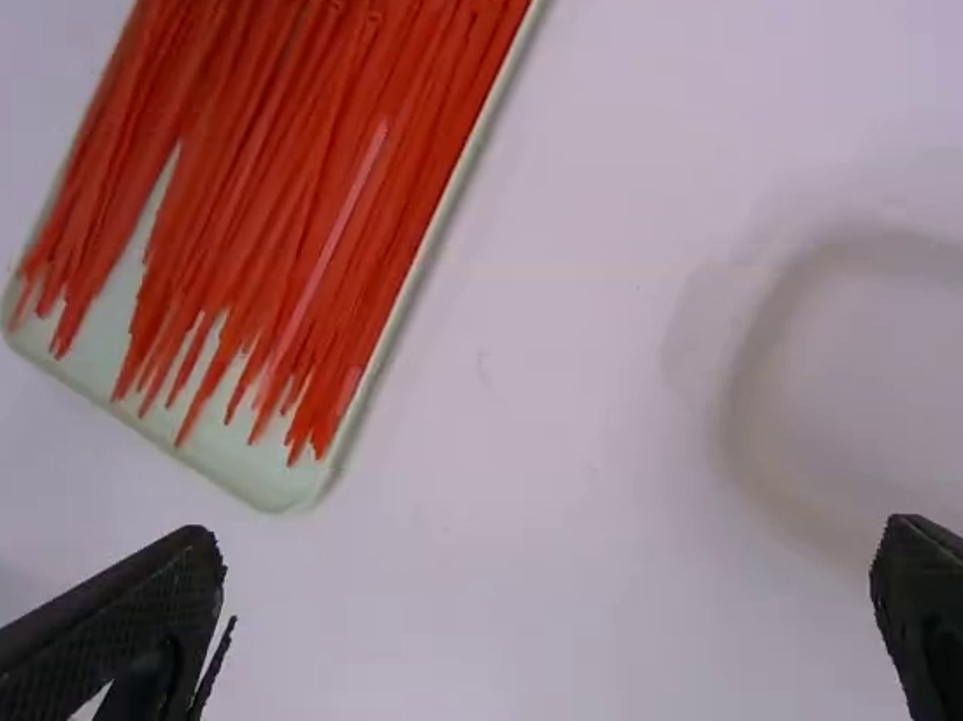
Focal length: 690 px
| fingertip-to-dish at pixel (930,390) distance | 25 cm |
